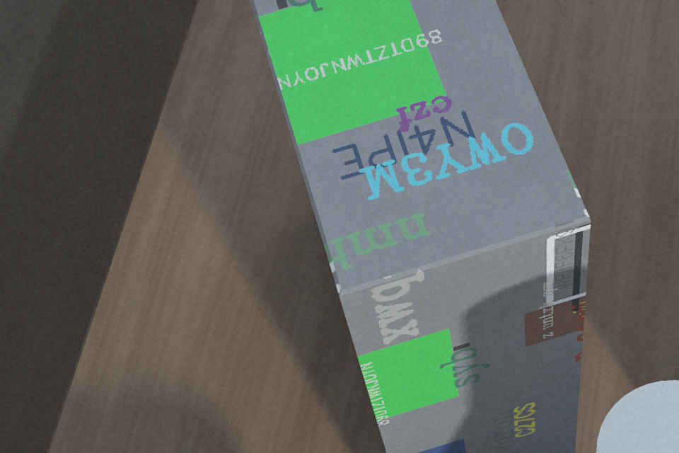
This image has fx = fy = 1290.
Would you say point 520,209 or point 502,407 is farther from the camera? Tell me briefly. Probably point 502,407.
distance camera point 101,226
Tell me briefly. Close to 33.9 inches.
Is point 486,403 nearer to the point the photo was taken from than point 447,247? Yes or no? No.
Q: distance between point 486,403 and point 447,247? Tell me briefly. About 3.2 inches apart.
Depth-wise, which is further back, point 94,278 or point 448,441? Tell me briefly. Farther: point 94,278
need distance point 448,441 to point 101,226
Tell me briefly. About 21.5 inches.
